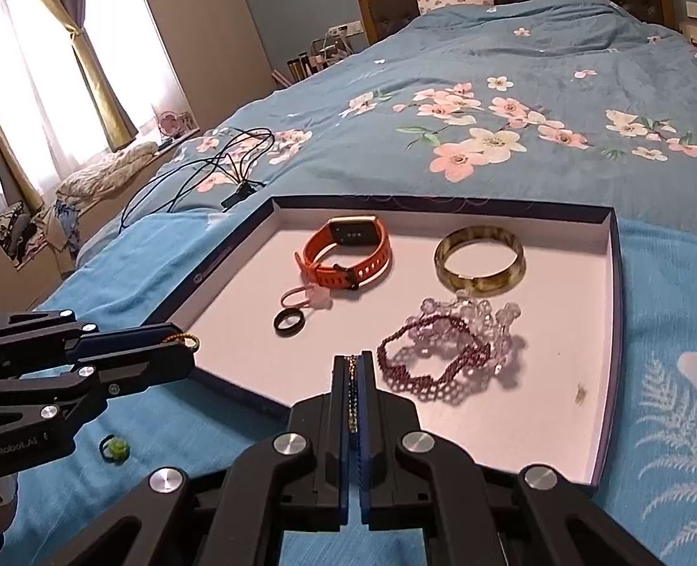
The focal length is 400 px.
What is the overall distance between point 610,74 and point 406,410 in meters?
1.09

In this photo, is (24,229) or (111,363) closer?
(111,363)

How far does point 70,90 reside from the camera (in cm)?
182.4

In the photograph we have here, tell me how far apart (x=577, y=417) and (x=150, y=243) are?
1.588 ft

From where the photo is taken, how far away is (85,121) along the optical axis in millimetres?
1973

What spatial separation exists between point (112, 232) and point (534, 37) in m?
1.59

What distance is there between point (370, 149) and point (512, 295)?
408mm

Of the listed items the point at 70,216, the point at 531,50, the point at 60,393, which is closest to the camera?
the point at 60,393

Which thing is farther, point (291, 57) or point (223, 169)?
point (291, 57)

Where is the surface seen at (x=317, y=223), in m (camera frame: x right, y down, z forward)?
(-0.028, -0.054, 0.356)

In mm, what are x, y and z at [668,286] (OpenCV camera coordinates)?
(199, 4, 186)

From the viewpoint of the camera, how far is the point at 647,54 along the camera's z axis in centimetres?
82.1

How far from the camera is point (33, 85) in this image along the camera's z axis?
62.40 inches

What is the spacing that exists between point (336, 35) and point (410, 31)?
0.90 metres

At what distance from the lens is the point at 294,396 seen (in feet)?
0.73

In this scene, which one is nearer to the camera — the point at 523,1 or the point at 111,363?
the point at 111,363

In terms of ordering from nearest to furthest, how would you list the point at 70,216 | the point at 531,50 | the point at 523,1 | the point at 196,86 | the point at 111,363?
the point at 111,363 < the point at 531,50 < the point at 523,1 < the point at 70,216 < the point at 196,86

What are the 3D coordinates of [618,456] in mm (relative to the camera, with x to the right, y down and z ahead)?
(123, 80, 136)

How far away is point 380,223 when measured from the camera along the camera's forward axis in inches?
11.50

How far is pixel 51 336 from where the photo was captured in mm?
157

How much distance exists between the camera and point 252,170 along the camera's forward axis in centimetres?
85.5

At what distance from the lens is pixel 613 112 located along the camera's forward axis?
1.985 ft

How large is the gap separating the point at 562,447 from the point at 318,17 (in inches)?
110.23
